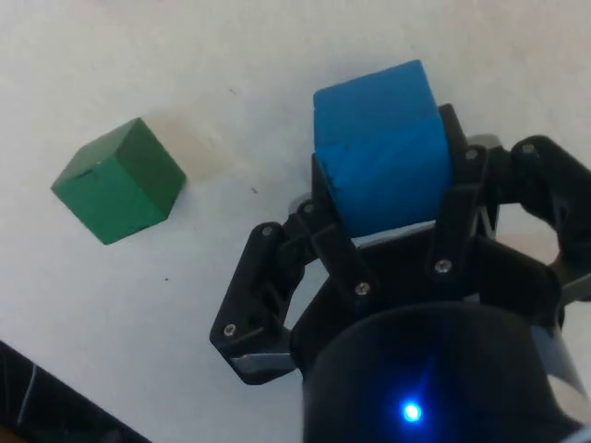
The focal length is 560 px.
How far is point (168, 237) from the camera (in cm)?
40.7
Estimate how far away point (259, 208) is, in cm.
38.3
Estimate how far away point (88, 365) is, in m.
0.508
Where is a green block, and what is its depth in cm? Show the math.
Location: (122, 182)
Edge pixels: (79, 218), (165, 150)
Size in the image = sqrt((165 - 79)^2 + (218 - 150)^2) = 110 px
Actual size: about 6.7 cm
Depth = focal length * actual size / size in the image = 560 * 6.7 / 110 = 34.1 cm
